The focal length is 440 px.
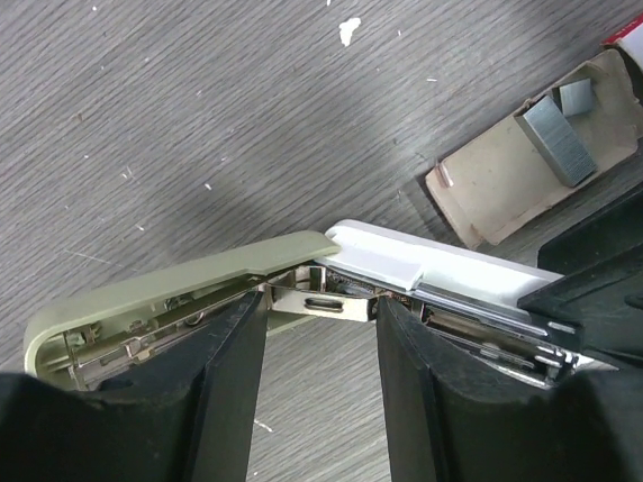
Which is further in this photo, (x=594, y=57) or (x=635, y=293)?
(x=594, y=57)

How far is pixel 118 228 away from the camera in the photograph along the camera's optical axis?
0.615ft

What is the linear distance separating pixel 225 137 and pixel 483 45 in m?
0.11

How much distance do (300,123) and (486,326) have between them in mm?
104

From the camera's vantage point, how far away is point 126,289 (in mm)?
127

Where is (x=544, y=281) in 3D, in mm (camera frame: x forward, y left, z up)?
(145, -74, -13)

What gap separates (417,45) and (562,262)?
0.10 meters

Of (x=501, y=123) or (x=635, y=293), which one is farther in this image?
(x=501, y=123)

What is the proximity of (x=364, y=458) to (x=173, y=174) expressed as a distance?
0.522 ft

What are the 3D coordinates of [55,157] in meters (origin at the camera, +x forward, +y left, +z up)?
(0.181, 0.109, 0.034)

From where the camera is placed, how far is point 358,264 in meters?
0.15

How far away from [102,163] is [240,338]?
0.394 ft

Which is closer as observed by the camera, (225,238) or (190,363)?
(190,363)

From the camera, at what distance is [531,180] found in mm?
181

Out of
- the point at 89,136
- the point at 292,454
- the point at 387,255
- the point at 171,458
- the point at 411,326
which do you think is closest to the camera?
the point at 171,458

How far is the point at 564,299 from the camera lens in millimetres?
129

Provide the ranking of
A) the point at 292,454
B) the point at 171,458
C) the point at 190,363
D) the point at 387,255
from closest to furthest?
the point at 171,458 < the point at 190,363 < the point at 387,255 < the point at 292,454

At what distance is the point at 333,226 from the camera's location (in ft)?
0.56

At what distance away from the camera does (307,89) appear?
0.575 feet

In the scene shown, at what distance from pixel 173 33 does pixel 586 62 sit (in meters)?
0.16

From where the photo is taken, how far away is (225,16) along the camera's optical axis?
170 mm

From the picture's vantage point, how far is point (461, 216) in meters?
0.18

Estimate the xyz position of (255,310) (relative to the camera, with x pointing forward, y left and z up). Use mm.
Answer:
(126, 19, -20)
